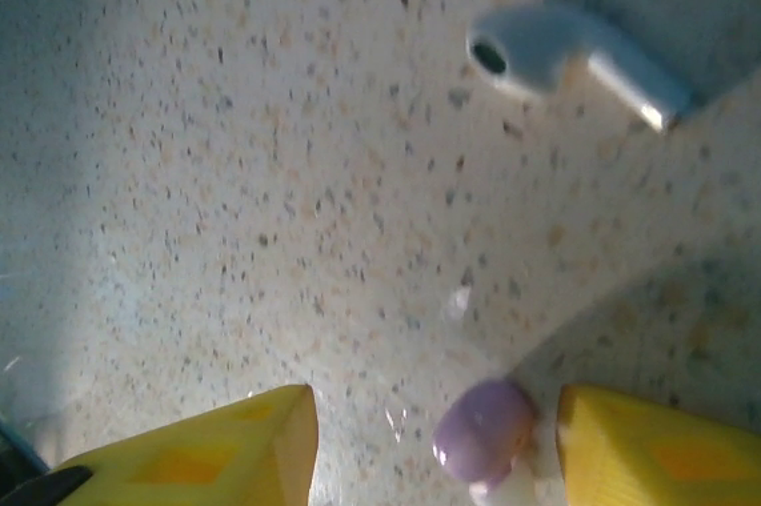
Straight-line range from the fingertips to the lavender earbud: 1 centimetre.
